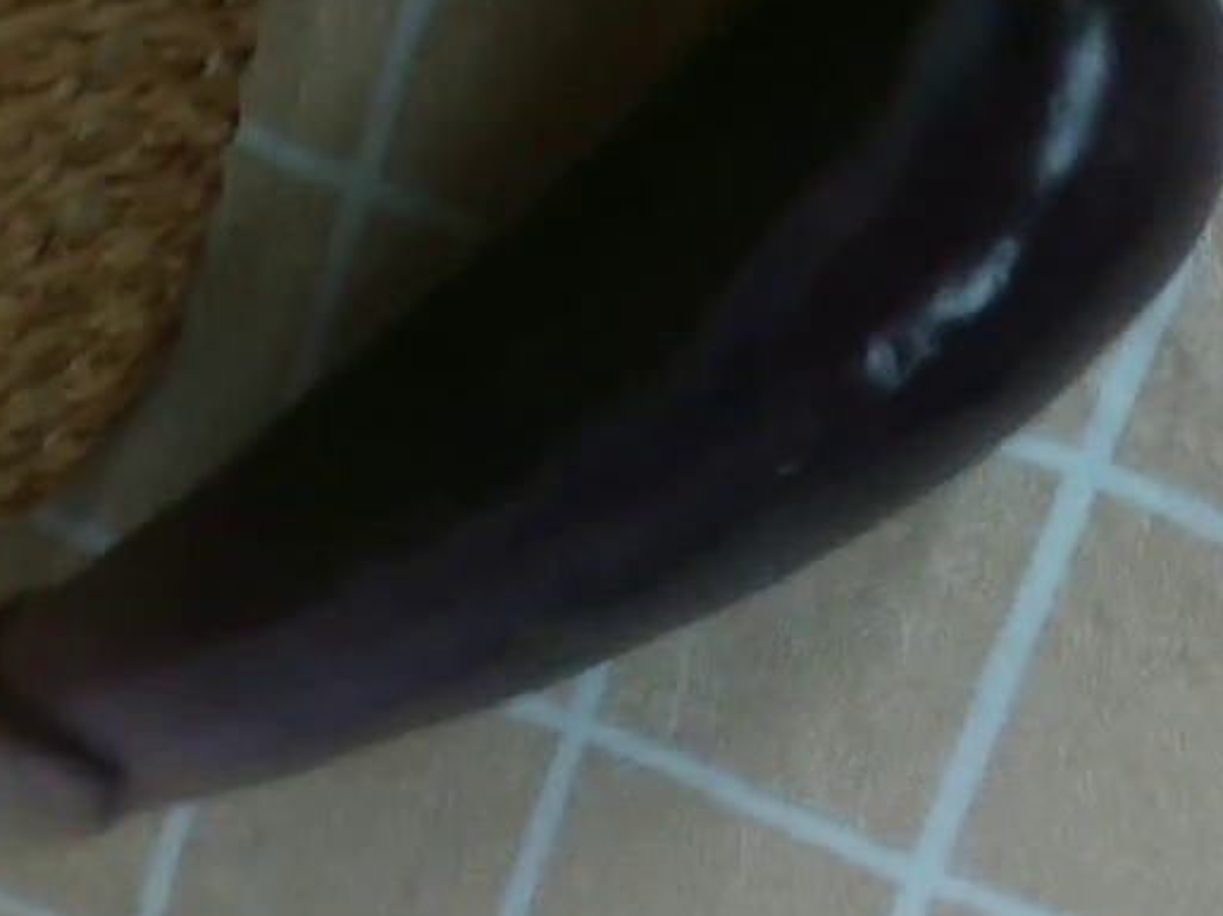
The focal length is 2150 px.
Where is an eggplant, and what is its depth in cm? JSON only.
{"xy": [859, 234], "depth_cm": 16.0}
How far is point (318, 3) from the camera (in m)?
0.222
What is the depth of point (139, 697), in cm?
19.0
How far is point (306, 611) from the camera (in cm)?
18.0
